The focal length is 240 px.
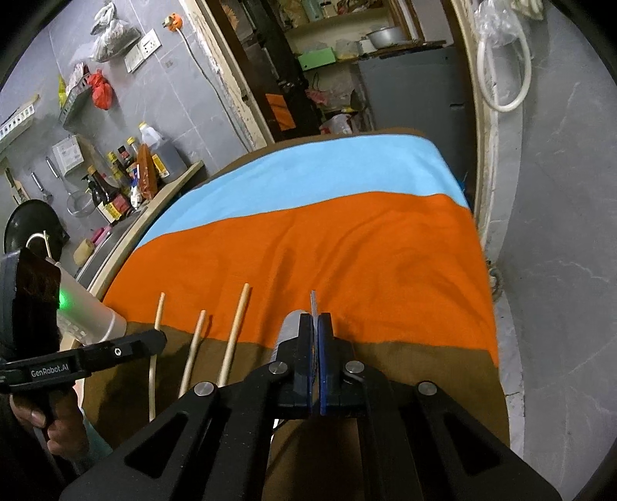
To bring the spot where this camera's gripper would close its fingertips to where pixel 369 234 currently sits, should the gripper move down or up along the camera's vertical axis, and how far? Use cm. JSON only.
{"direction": "up", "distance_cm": 5.7}

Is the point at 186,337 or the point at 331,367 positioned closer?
the point at 331,367

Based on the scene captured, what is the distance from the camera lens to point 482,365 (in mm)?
103

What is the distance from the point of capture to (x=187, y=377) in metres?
0.148

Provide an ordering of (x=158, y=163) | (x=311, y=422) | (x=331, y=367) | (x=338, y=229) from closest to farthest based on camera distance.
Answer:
(x=331, y=367), (x=311, y=422), (x=338, y=229), (x=158, y=163)

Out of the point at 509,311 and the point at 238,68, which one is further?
the point at 509,311

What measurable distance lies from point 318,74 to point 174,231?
179.4 cm

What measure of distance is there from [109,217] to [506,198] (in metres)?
1.519

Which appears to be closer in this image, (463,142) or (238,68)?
(238,68)

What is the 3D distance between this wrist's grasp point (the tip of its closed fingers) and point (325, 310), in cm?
3.2

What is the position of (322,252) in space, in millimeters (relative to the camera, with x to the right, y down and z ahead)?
(10, -5, 195)

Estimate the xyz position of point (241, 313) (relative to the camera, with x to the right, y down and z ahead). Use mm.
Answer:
(-54, 42, 176)

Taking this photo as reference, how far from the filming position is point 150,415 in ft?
0.422

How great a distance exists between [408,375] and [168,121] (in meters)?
0.912

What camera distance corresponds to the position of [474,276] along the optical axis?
0.150 m

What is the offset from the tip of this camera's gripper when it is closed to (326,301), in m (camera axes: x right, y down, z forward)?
(0.010, -0.007, 0.035)

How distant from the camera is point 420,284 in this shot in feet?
0.487

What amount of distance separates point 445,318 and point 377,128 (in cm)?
98.5

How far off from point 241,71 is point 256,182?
52.6 cm

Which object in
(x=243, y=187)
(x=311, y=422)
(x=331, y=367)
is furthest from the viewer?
(x=243, y=187)

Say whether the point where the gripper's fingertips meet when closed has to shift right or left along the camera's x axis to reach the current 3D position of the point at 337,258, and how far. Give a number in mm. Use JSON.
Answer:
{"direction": "right", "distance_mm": 20}

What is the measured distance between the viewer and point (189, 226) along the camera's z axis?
0.316 meters

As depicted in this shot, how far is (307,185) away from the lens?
272 mm

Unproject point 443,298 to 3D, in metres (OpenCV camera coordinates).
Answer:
(0.088, 0.026, 0.138)

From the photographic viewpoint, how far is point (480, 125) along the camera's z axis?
499 millimetres

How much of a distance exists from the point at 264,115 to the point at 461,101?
0.836 metres

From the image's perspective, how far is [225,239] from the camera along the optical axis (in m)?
0.257
